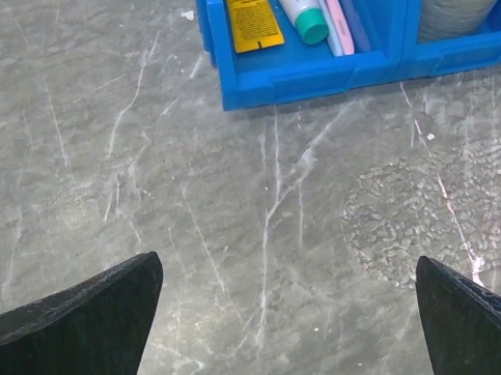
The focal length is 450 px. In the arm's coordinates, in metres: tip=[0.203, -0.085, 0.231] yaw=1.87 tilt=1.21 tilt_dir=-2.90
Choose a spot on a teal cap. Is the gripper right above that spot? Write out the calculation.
Teal cap: pixel (312, 27)
Going straight down, the gripper lands at: (257, 321)
Offset right in the image ≈ 0.037 m
Offset up in the image ≈ 0.260 m
Image right, in the arm's axes = (cos(yaw), sin(yaw)) = (cos(1.87), sin(1.87)) = (-0.295, 0.956)
Image up, in the arm's axes = (-sin(yaw), cos(yaw)) = (-0.956, -0.295)
Move = offset right × image right + offset up × image up = 0.037 × (-0.295, 0.956) + 0.260 × (-0.956, -0.295) = (-0.259, -0.041) m
Target = tip + move = (0.203, -0.085) + (-0.259, -0.041) = (-0.056, -0.126) m
Distance to move = √((-0.259)² + (-0.041)²) = 0.262 m
Lined up (within 0.02 m)? 0.262 ≥ 0.02, so no
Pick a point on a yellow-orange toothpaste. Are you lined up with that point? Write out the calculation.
Yellow-orange toothpaste: pixel (248, 4)
Going straight down, the gripper lands at: (257, 321)
Offset right in the image ≈ -0.022 m
Offset up in the image ≈ 0.287 m
Image right, in the arm's axes = (cos(yaw), sin(yaw)) = (cos(1.87), sin(1.87)) = (-0.295, 0.956)
Image up, in the arm's axes = (-sin(yaw), cos(yaw)) = (-0.956, -0.295)
Move = offset right × image right + offset up × image up = -0.022 × (-0.295, 0.956) + 0.287 × (-0.956, -0.295) = (-0.268, -0.106) m
Target = tip + move = (0.203, -0.085) + (-0.268, -0.106) = (-0.065, -0.191) m
Distance to move = √((-0.268)² + (-0.106)²) = 0.288 m
Lined up (within 0.02 m)? 0.288 ≥ 0.02, so no
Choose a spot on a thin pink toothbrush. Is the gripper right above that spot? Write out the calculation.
Thin pink toothbrush: pixel (340, 28)
Going straight down, the gripper lands at: (257, 321)
Offset right in the image ≈ 0.067 m
Offset up in the image ≈ 0.274 m
Image right, in the arm's axes = (cos(yaw), sin(yaw)) = (cos(1.87), sin(1.87)) = (-0.295, 0.956)
Image up, in the arm's axes = (-sin(yaw), cos(yaw)) = (-0.956, -0.295)
Move = offset right × image right + offset up × image up = 0.067 × (-0.295, 0.956) + 0.274 × (-0.956, -0.295) = (-0.282, -0.017) m
Target = tip + move = (0.203, -0.085) + (-0.282, -0.017) = (-0.079, -0.102) m
Distance to move = √((-0.282)² + (-0.017)²) = 0.283 m
Lined up (within 0.02 m)? 0.283 ≥ 0.02, so no
